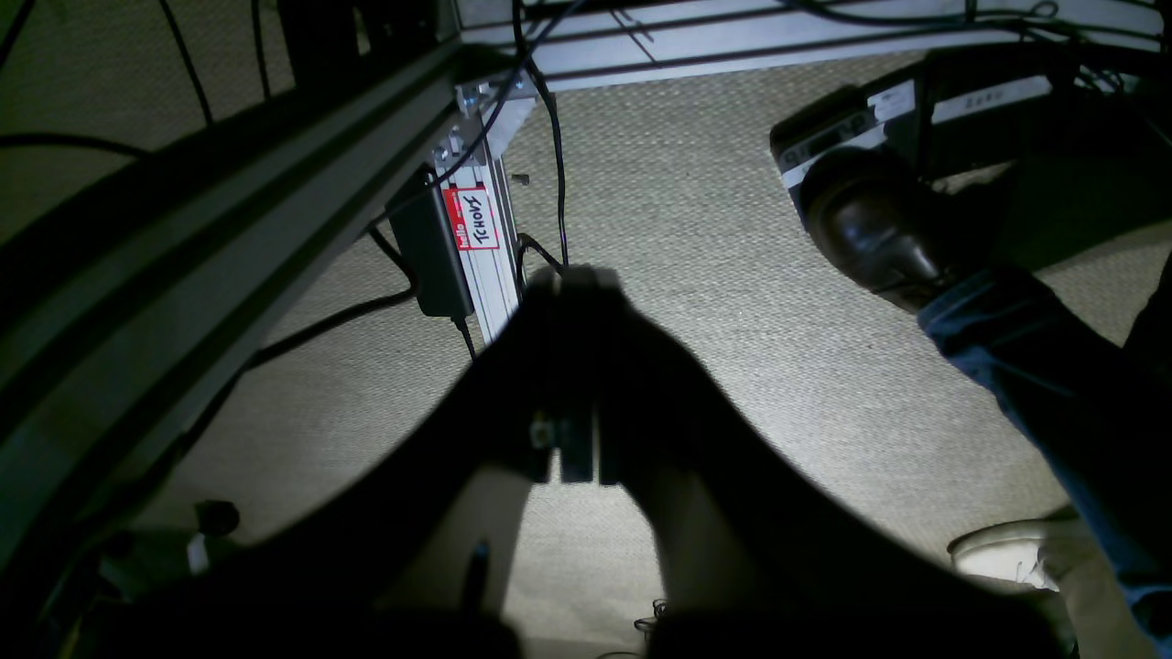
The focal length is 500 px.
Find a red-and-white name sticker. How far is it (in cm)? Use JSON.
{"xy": [470, 211], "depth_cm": 54.0}
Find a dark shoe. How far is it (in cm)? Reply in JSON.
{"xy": [876, 216], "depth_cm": 46.8}
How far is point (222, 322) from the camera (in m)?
0.179
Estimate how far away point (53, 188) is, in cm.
67.0
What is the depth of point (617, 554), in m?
1.066
